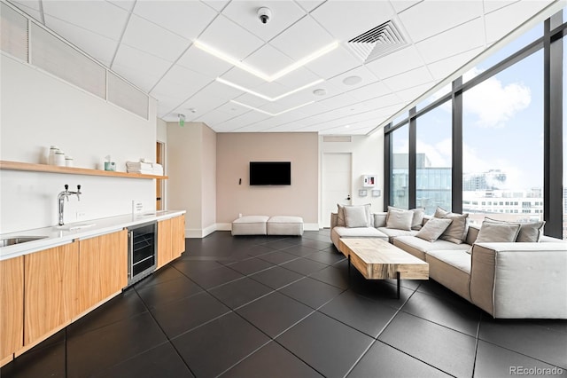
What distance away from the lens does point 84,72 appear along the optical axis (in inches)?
97.1

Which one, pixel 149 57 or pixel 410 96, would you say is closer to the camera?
pixel 149 57

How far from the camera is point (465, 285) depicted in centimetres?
210

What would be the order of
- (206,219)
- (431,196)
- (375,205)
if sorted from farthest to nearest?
(375,205)
(206,219)
(431,196)

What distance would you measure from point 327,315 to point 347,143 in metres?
5.52

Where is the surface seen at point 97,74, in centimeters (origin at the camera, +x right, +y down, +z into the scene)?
(-247, -152, 264)

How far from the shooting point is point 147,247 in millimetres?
2809

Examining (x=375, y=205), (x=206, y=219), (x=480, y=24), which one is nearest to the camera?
(x=480, y=24)

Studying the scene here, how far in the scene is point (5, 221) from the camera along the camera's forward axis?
177 centimetres

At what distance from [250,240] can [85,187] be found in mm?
3188

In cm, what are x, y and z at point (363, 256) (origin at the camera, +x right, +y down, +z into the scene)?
(99, 84, 245)

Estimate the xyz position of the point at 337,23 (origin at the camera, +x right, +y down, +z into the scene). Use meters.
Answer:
(0.57, -1.71, 2.06)

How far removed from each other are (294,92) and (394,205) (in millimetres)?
4467

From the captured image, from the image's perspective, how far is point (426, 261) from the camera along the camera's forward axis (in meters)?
2.73

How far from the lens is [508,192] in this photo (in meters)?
2.88

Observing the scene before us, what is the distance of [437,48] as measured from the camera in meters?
2.44

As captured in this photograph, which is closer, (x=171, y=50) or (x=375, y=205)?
(x=171, y=50)

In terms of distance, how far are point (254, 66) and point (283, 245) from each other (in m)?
3.43

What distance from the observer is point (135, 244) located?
8.38 ft

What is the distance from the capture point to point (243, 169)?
241 inches

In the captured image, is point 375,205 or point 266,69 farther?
point 375,205

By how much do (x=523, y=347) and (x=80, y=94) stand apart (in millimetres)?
5000

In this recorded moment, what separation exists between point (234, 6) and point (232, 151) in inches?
174
